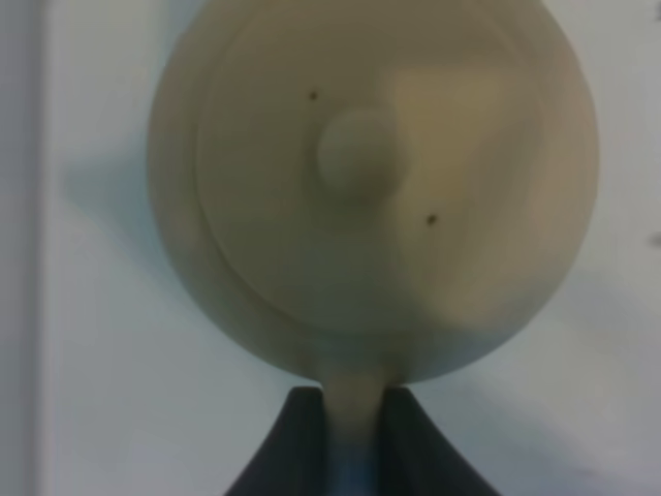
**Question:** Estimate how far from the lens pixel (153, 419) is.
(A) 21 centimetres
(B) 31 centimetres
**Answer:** B

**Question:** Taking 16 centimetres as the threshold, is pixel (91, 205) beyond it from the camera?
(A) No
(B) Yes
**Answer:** B

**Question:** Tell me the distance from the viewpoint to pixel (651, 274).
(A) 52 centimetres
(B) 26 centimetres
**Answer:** B

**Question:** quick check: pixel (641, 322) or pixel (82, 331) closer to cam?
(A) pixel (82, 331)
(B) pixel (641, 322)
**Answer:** B

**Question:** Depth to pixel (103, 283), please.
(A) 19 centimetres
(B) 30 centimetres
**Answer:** B

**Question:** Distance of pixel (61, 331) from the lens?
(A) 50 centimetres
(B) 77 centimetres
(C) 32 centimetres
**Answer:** C

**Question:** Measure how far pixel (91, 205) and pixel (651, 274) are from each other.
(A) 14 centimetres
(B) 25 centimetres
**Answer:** B

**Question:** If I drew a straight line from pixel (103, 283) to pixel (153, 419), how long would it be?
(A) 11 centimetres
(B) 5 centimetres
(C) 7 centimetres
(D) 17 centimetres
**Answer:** C

